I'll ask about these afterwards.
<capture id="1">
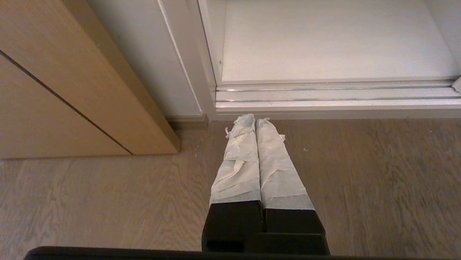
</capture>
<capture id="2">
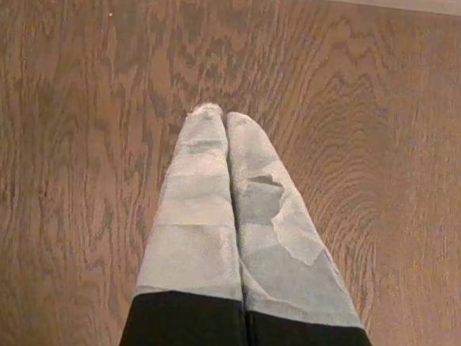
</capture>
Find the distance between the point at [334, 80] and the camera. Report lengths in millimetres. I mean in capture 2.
647 mm, roughly.
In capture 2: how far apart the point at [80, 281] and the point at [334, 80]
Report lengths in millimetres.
I'd say 397 mm.
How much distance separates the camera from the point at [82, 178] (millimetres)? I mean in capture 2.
Close to 601 mm.
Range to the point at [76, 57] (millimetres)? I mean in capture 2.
Maybe 598 mm.
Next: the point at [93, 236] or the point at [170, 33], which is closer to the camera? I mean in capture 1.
The point at [170, 33] is in front.
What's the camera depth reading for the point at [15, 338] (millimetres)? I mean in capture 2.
591 mm or so.
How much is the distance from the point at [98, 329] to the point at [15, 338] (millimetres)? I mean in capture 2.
Estimated: 100 mm.
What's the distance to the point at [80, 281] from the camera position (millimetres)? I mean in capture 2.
It's 602 mm away.
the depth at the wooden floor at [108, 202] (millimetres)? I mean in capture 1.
741 mm, roughly.
